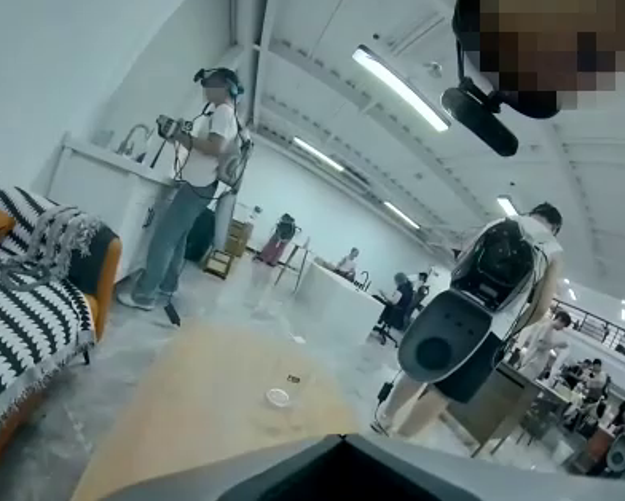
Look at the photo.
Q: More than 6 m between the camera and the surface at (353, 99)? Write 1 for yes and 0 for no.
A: 0
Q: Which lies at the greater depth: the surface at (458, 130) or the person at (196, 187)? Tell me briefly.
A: The surface at (458, 130).
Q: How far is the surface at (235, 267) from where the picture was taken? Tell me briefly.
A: About 3.56 m.
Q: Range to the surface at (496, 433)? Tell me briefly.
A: Maybe 1.13 m.
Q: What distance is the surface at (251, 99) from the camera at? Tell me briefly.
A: Around 4.21 m.
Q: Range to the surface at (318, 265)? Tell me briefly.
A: Approximately 3.62 m.
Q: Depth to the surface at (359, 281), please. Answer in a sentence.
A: The depth is 3.97 m.
